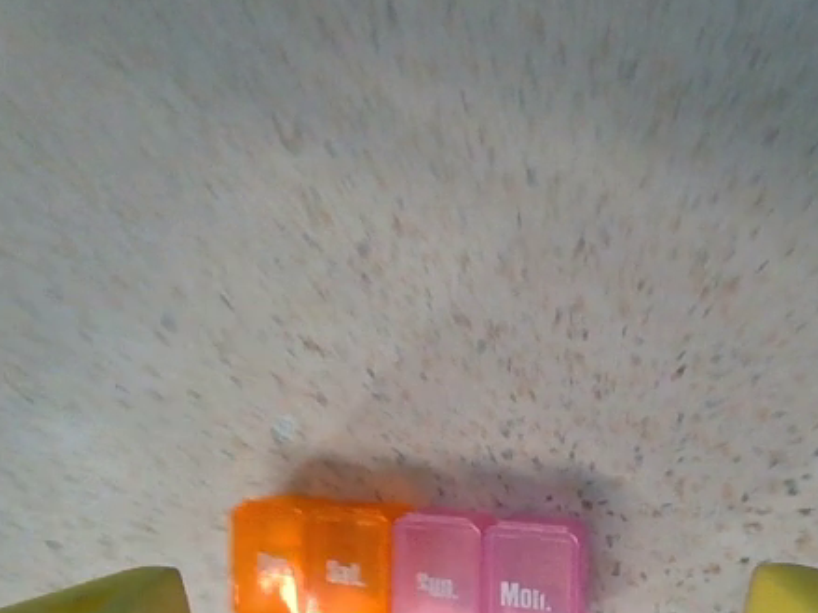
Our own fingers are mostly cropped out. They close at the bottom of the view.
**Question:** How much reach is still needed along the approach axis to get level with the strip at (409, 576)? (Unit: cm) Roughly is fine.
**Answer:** 10 cm or so.

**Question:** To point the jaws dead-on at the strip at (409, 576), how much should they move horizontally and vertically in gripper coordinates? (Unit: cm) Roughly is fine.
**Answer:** You'd move 2 cm to the left and 9 cm down.

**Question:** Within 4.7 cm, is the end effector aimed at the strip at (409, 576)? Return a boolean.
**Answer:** False

